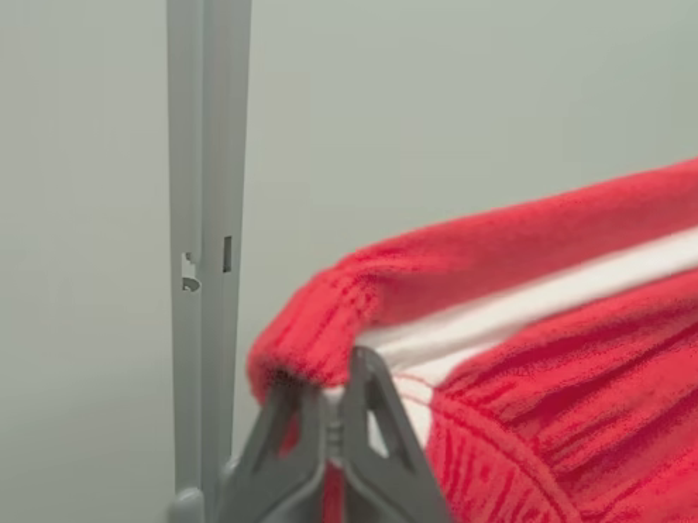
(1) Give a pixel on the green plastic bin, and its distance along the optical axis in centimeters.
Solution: This photo doesn't show any green plastic bin.
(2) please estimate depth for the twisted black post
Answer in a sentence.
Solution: I don't see the twisted black post anywhere in the frame.
(3) Based on this photo, what's the distance between pixel x=257, y=309 and the grey upright post at pixel x=210, y=130? Answer in a sentence.
Solution: The Euclidean distance from pixel x=257, y=309 to the grey upright post at pixel x=210, y=130 measures 18.2 cm.
